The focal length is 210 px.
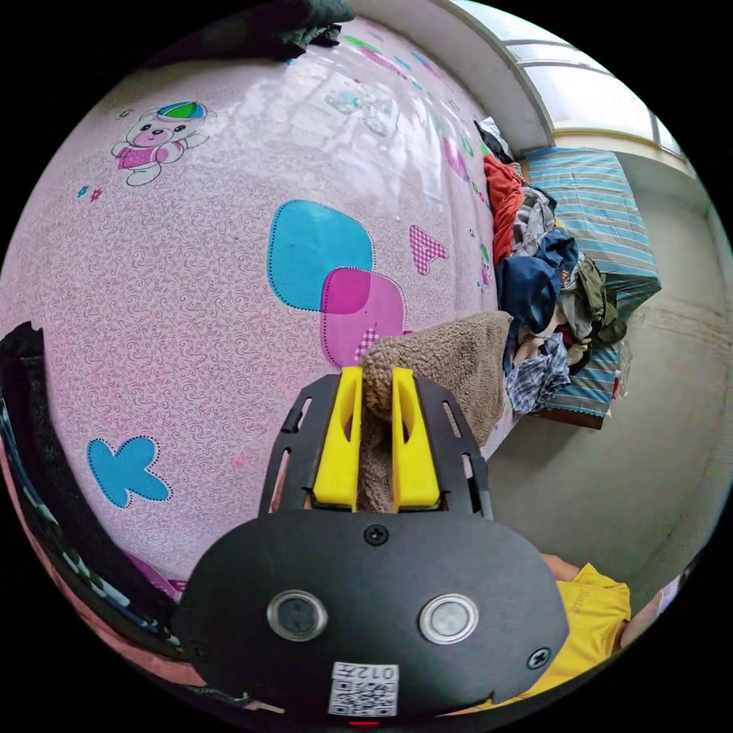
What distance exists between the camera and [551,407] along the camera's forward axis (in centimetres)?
128.8

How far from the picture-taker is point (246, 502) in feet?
0.645

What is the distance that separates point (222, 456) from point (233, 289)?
166 millimetres

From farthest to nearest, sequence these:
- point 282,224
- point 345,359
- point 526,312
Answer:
point 526,312, point 345,359, point 282,224

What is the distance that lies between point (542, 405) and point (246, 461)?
4.731 feet

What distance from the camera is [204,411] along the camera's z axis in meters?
0.165

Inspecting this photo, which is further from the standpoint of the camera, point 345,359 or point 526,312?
point 526,312

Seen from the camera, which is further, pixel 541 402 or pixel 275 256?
pixel 541 402

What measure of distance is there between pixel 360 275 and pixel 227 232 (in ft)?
0.536

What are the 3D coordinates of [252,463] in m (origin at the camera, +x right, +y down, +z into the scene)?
(-0.127, 0.098, 0.200)

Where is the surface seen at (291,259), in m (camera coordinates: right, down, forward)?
(-0.082, -0.118, 0.200)

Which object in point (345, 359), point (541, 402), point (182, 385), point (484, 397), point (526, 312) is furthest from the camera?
point (541, 402)

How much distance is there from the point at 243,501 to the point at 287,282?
0.248m

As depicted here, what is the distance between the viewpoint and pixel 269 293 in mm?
192

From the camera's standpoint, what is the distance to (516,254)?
0.591 meters

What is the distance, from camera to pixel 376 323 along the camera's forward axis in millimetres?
287

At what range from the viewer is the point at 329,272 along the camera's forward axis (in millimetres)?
231

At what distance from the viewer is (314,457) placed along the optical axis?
72 millimetres

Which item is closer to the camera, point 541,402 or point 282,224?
point 282,224

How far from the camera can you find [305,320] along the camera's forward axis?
0.729 feet

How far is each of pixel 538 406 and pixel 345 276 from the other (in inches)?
52.55

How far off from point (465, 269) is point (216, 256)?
0.478m

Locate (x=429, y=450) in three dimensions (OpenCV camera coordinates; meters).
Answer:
(0.023, 0.030, 0.076)
